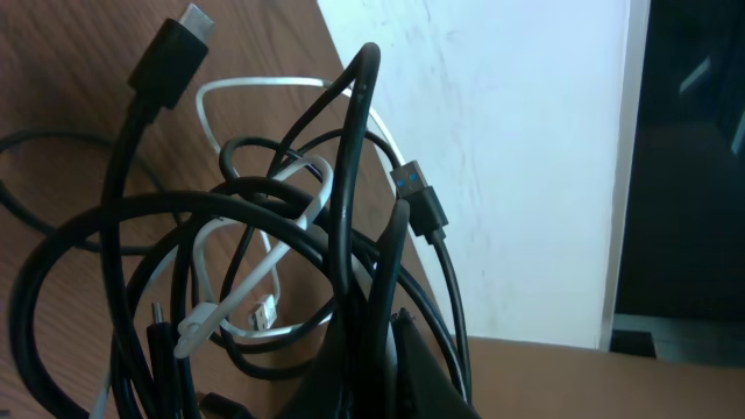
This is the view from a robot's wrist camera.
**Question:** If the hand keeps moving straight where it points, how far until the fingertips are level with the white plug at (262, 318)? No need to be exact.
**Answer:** 23 cm from the fingertips.

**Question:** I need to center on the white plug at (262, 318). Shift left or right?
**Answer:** From what I can see, left.

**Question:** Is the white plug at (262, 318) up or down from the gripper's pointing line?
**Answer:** Shift down.

